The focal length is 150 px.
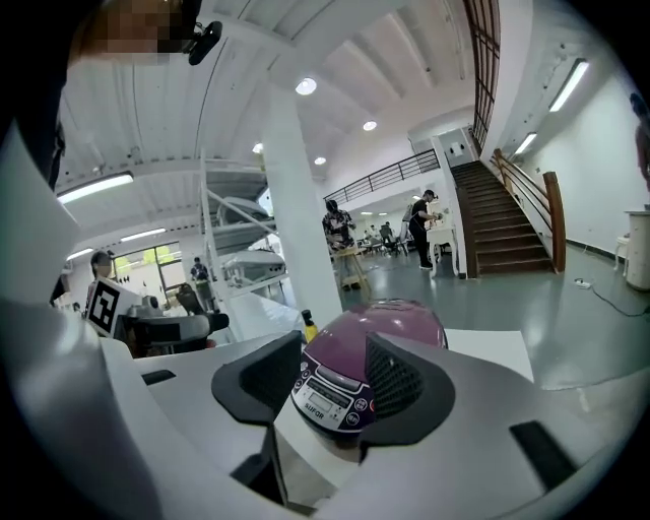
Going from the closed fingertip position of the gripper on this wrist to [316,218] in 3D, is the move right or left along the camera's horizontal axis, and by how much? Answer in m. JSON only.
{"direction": "left", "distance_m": 0.108}

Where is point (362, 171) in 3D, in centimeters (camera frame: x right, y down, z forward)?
(136.1, -409.6, 654.2)

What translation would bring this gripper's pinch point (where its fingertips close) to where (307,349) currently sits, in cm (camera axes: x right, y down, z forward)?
(-4.6, 13.4, 17.8)

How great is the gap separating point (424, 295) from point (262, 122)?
259.6 cm

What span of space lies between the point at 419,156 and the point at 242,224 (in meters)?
7.146

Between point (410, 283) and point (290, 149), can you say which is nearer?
point (290, 149)

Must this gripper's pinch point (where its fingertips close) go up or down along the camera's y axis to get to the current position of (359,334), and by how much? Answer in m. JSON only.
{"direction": "down", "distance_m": 0.093}

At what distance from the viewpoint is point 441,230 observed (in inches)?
83.29

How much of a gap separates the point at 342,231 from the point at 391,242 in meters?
3.353

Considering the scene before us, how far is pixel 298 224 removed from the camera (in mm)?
963

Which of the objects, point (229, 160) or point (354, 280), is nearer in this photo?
point (229, 160)

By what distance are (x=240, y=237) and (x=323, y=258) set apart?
2.821ft

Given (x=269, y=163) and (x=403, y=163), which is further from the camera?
(x=403, y=163)

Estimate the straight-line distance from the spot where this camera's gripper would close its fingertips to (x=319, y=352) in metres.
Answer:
0.199

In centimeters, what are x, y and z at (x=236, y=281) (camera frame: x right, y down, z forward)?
(-63.6, 15.3, 90.4)

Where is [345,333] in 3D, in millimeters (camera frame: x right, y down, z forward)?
(26, 151, 289)

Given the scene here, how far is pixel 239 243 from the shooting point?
5.085 ft

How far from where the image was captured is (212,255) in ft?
2.520

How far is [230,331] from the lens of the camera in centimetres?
123.1

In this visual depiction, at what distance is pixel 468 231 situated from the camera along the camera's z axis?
65.72 inches

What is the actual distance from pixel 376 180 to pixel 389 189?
2.552ft

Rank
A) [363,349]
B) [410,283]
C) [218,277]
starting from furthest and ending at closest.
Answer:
[410,283] > [218,277] > [363,349]

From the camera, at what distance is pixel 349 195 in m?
7.121

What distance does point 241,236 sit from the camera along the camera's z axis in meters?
1.290

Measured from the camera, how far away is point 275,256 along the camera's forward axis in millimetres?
1163

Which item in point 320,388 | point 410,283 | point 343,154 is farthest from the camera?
point 343,154

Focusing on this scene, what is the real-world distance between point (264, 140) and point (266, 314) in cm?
157.3
